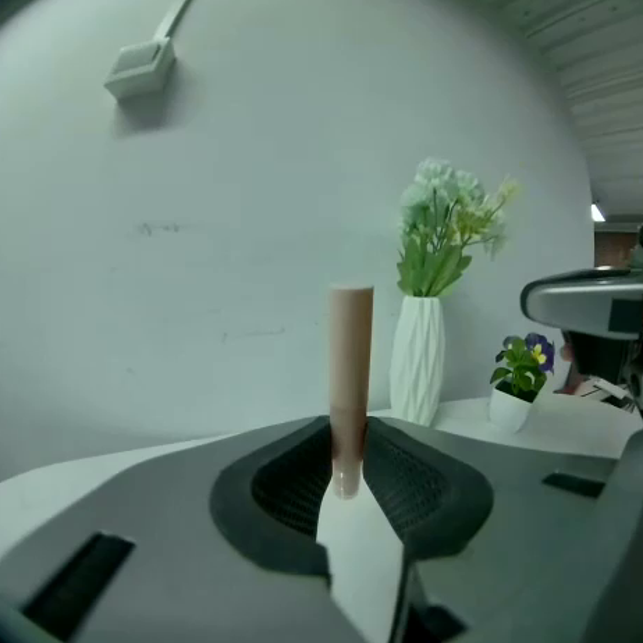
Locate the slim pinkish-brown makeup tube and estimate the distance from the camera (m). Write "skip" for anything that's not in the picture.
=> (351, 377), 0.087 m
